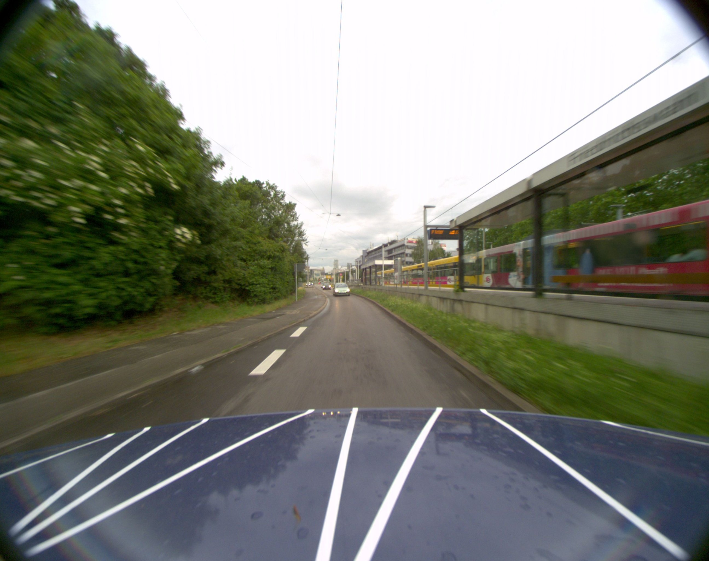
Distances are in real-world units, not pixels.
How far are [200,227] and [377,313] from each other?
8.29 metres

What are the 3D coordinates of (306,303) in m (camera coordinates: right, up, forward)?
(-3.59, -1.49, 18.13)

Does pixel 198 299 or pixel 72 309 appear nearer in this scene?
pixel 72 309

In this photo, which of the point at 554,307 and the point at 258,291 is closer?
the point at 554,307

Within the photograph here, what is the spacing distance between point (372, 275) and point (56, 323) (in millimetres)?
25410

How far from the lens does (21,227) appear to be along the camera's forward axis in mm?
5097

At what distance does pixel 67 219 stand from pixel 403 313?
31.3 feet

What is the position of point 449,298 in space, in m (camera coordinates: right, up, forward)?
(3.62, -0.61, 9.60)

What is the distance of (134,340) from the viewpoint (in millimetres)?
6556

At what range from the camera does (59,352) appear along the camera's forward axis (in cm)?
522

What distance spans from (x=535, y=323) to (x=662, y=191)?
3171 centimetres

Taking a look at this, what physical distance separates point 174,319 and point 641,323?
11.4 metres

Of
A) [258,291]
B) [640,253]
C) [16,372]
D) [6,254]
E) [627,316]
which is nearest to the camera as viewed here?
[627,316]

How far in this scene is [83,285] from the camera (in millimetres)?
5299

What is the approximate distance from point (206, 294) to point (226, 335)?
3.80 meters

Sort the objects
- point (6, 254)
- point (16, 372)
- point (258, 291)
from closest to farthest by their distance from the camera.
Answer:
point (16, 372) < point (6, 254) < point (258, 291)

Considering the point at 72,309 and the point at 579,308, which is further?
the point at 72,309

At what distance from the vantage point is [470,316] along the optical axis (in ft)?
26.6

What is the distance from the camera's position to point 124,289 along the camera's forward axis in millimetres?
6028

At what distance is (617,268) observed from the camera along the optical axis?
892 centimetres

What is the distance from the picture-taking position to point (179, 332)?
7.37m

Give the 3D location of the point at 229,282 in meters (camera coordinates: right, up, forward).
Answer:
(-5.78, 0.05, 11.36)

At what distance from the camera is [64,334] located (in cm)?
578
